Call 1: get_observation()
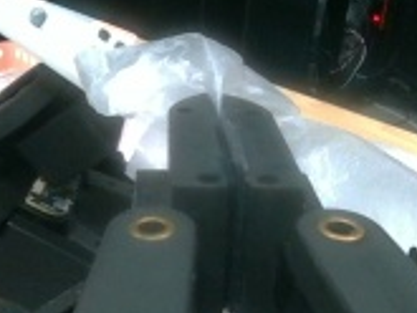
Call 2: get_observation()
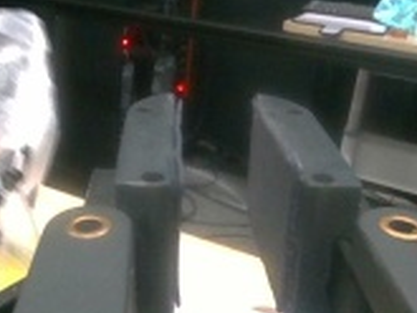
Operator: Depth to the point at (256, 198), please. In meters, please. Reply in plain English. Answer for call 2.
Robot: The camera is separated from the point at (256, 198) by 0.10 m.
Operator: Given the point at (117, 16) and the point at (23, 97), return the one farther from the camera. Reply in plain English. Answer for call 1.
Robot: Between the point at (117, 16) and the point at (23, 97), the more distant from the lens is the point at (117, 16).
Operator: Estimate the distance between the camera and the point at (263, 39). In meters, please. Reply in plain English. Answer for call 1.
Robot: The depth of the point at (263, 39) is 1.66 m.
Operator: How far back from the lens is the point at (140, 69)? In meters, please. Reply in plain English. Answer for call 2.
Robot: Seen from the camera, the point at (140, 69) lies at a depth of 1.97 m.
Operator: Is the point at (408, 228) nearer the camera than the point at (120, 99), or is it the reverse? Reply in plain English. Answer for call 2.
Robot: When the point at (408, 228) and the point at (120, 99) are compared by distance to the camera, the closer is the point at (408, 228).
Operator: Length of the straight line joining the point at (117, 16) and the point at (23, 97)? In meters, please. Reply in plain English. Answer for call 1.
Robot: The vector from the point at (117, 16) to the point at (23, 97) has a length of 1.54 m.
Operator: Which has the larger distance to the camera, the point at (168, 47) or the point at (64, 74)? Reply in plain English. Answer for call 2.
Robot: Between the point at (168, 47) and the point at (64, 74), the object deeper in the scene is the point at (168, 47).
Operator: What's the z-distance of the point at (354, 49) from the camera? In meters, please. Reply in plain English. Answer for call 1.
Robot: The point at (354, 49) is at a depth of 2.03 m.
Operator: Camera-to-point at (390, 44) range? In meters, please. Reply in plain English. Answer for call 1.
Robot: The point at (390, 44) has a depth from the camera of 2.02 m.
